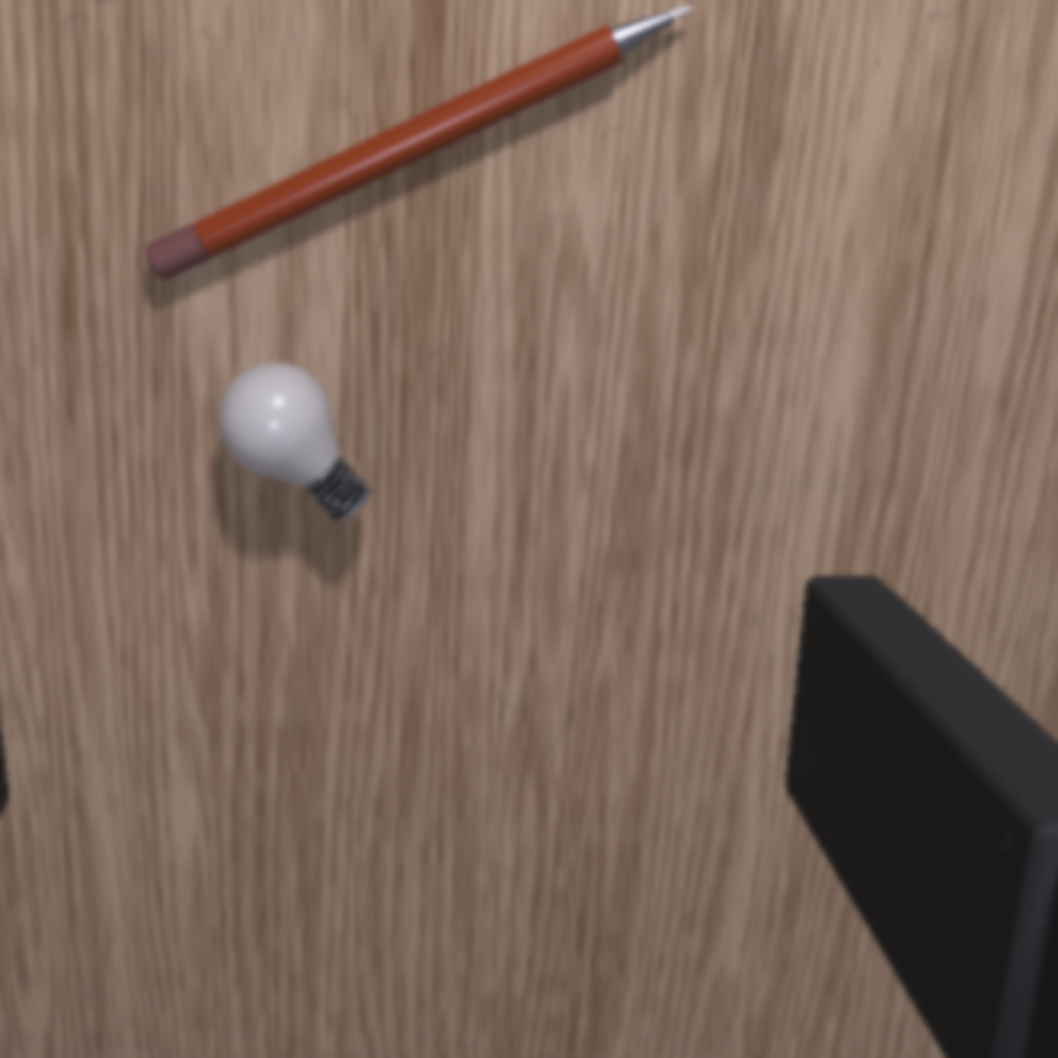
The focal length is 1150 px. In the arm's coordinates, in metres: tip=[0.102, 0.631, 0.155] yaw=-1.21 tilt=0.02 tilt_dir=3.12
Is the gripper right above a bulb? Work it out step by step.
Bulb: pixel (289, 436)
Going straight down, the gripper lands at: (399, 301)
Gap right in the image: about -0.028 m
Gap up in the image: about -0.029 m
Image right, in the arm's axes = (cos(yaw), sin(yaw)) = (cos(-1.21), sin(-1.21)) = (0.353, -0.936)
Image up, in the arm's axes = (-sin(yaw), cos(yaw)) = (0.936, 0.353)
Move = gap right * image right + gap up * image up = -0.028 * (0.353, -0.936) + (-0.029) * (0.936, 0.353) = (-0.037, 0.016) m
Goal = tip + move = (0.102, 0.631) + (-0.037, 0.016) = (0.065, 0.647) m
Length of the move = sqrt((-0.037)^2 + 0.016^2) = 0.040 m
Lined up (within 0.02 m)? 0.040 >= 0.02, so no
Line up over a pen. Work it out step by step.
Pen: pixel (404, 145)
Going straight down, the gripper lands at: (399, 301)
Gap right in the image: about 0.001 m
Gap up in the image: about 0.040 m
Image right, in the arm's axes = (cos(yaw), sin(yaw)) = (cos(-1.21), sin(-1.21)) = (0.353, -0.936)
Image up, in the arm's axes = (-sin(yaw), cos(yaw)) = (0.936, 0.353)
Move = gap right * image right + gap up * image up = 0.001 * (0.353, -0.936) + 0.040 * (0.936, 0.353) = (0.038, 0.013) m
Goal = tip + move = (0.102, 0.631) + (0.038, 0.013) = (0.140, 0.644) m
Length of the move = sqrt(0.038^2 + 0.013^2) = 0.040 m
Already lined up (within 0.02 m)? 0.040 >= 0.02, so no
